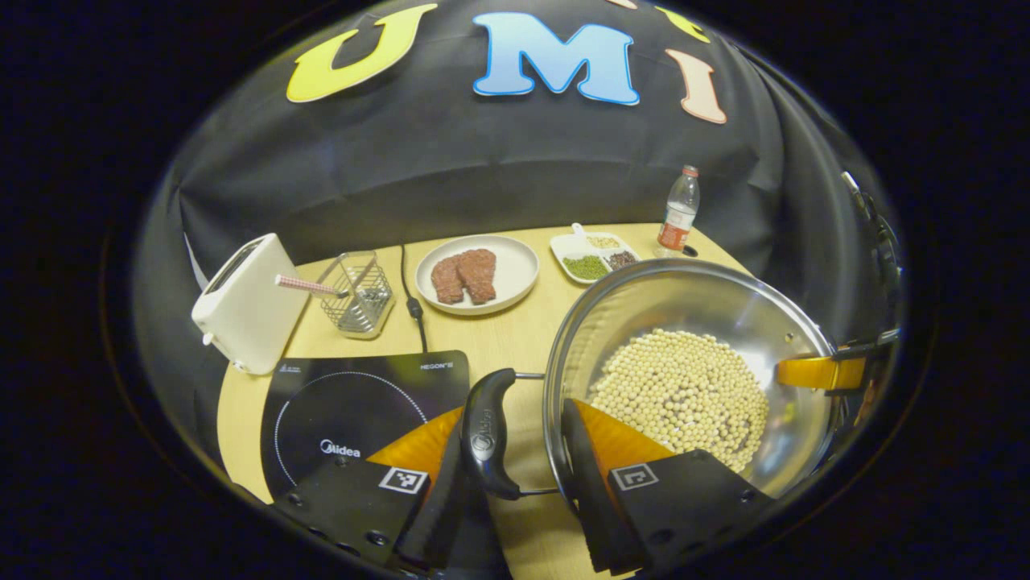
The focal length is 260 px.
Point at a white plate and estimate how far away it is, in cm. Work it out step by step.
Position in the image: (517, 268)
Edge pixels: (415, 279), (538, 270)
Size in the image = sqrt((538 - 415)^2 + (279 - 270)^2) = 123 px
Physical size ≈ 22.2 cm
Depth = focal length * physical size / size in the image = 260 * 22.2 / 123 = 46.9 cm
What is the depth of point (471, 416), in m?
0.105
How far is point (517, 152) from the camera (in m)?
0.457
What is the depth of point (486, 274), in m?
0.448
